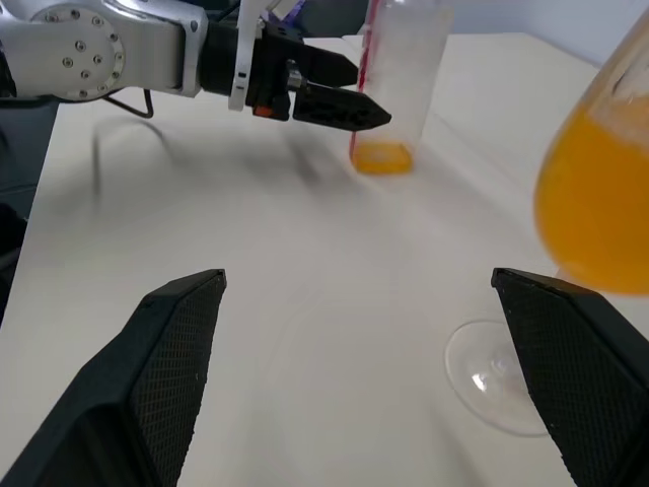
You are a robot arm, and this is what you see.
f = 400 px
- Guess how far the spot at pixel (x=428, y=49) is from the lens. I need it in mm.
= 313
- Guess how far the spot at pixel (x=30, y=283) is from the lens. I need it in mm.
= 275
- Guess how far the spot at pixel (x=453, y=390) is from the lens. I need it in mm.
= 239
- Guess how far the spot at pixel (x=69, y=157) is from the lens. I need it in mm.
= 375
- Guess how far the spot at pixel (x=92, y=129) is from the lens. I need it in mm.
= 413
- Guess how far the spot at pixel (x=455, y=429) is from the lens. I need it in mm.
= 221
